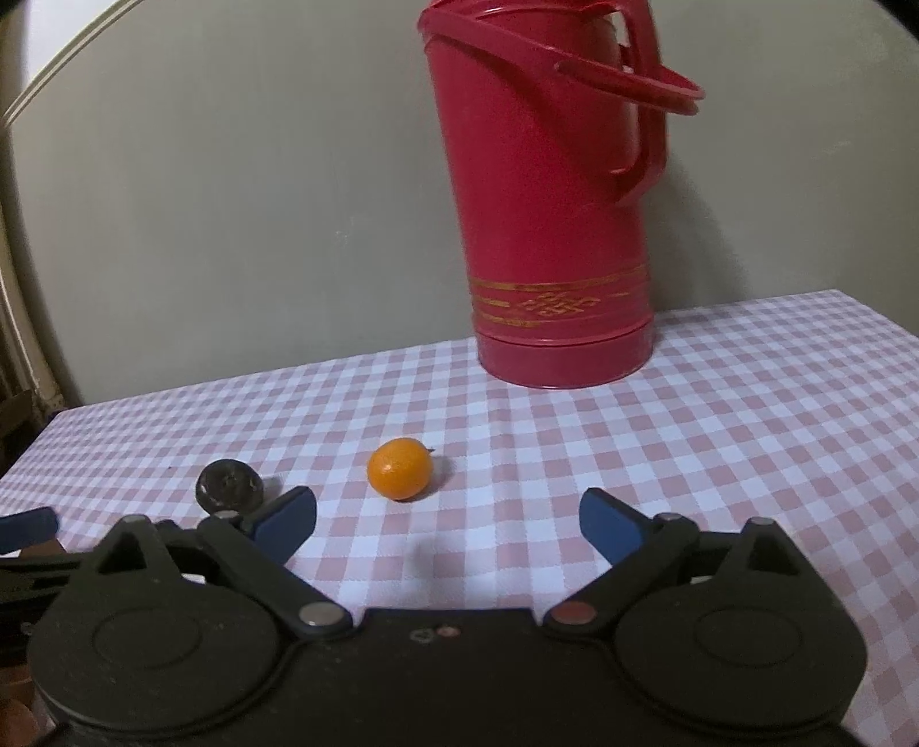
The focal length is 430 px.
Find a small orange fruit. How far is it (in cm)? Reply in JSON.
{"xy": [400, 468], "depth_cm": 21.4}
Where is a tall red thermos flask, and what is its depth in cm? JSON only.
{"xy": [553, 125], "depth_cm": 21.2}
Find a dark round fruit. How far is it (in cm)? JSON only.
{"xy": [228, 483], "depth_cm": 22.0}
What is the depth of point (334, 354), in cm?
45.1
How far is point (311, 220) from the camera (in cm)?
38.6
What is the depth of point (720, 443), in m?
0.21
